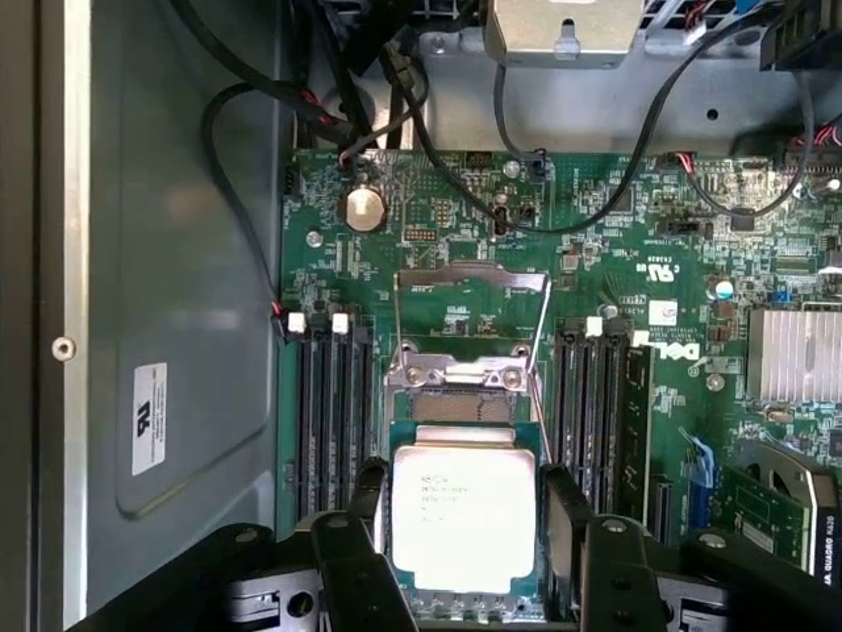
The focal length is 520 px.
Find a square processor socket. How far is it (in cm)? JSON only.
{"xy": [463, 499], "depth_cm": 13.7}
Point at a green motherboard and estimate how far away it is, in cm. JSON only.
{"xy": [676, 270], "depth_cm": 24.6}
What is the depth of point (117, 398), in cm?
13.3
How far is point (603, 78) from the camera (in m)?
0.258
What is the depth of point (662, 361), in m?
0.247
